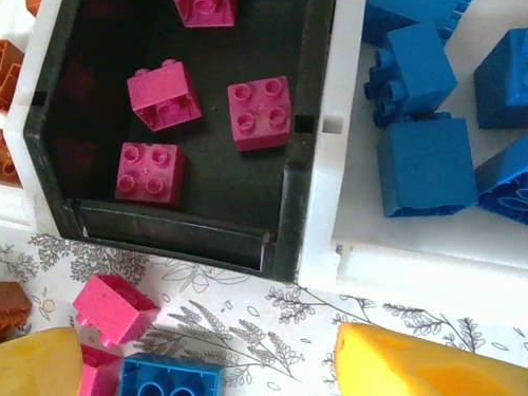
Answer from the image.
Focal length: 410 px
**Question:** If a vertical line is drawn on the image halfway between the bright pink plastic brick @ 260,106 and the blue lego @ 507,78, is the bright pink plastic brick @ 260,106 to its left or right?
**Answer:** Left.

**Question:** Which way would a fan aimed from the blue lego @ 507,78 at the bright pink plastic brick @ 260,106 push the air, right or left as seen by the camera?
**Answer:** Left.

